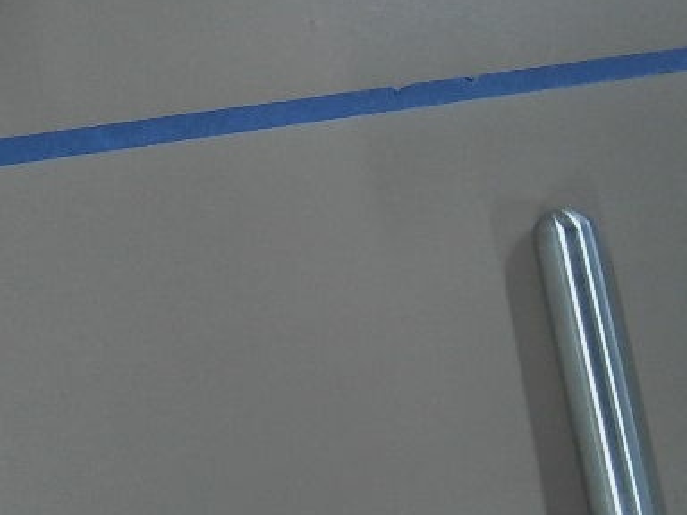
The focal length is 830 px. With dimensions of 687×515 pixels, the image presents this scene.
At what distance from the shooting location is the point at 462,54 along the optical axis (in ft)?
1.11

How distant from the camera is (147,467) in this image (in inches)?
11.72

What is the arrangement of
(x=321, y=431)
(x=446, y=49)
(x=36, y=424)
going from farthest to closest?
(x=446, y=49)
(x=321, y=431)
(x=36, y=424)

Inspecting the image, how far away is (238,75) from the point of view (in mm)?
316

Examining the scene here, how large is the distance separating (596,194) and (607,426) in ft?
0.31

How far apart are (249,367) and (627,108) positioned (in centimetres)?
19.2

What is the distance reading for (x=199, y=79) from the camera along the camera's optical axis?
1.024 feet

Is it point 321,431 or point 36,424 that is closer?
point 36,424

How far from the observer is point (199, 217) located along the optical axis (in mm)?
309

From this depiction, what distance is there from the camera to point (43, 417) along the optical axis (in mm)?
290

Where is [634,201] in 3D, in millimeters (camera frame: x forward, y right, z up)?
(354, 121, 24)

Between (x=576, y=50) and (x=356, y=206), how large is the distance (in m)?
0.12

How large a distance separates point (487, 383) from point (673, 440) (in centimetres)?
8.5

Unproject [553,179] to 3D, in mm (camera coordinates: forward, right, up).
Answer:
(345, 86, 32)

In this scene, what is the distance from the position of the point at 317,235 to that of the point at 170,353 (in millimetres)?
71

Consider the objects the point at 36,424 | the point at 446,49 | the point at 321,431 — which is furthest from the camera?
the point at 446,49

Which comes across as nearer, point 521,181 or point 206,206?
point 206,206

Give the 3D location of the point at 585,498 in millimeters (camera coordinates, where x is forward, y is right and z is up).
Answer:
(338, 96, -96)

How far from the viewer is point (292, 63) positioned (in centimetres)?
32.2

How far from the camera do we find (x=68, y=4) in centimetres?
30.2

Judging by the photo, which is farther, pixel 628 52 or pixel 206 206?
pixel 628 52

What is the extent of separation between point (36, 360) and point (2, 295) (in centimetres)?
2.6

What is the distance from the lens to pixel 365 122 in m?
0.33
